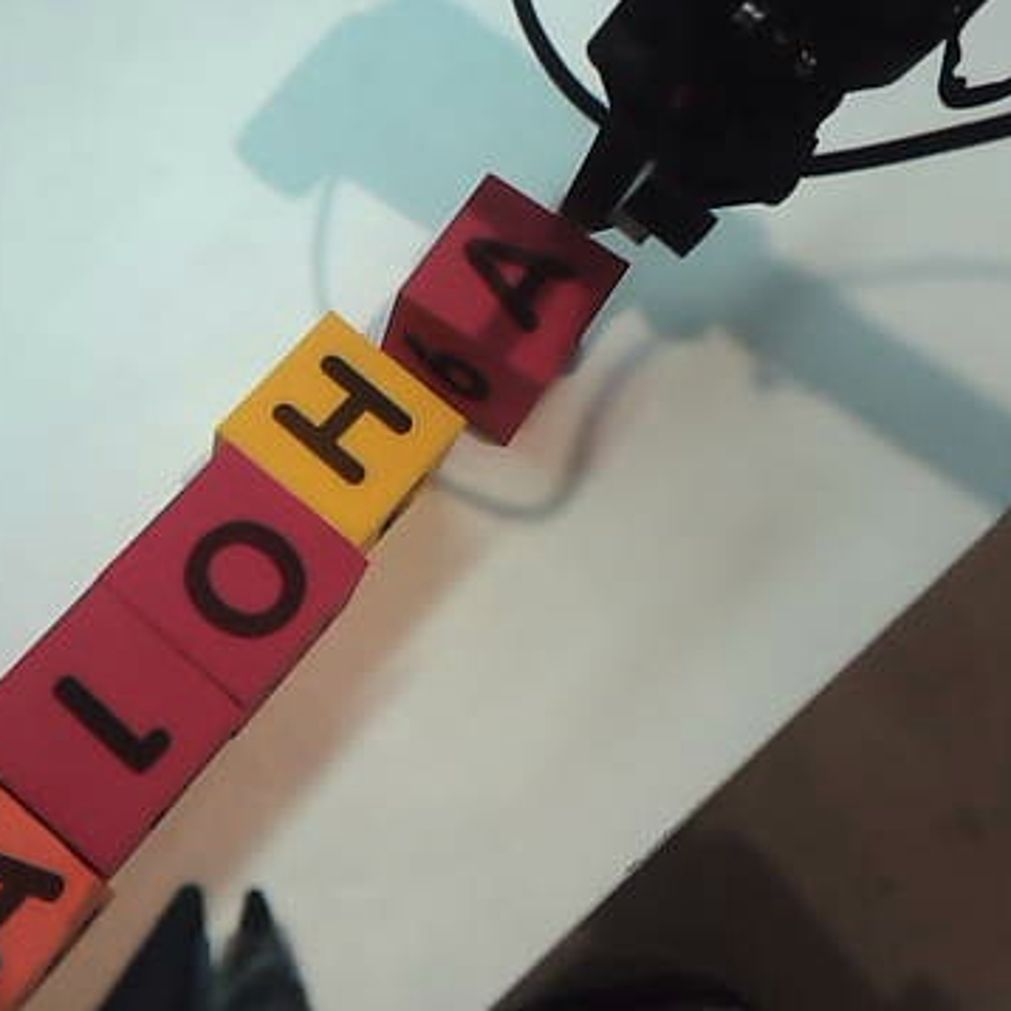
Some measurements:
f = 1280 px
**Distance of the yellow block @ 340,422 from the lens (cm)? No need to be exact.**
That's 35 centimeters.

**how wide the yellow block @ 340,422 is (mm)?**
That'd be about 51 millimeters.

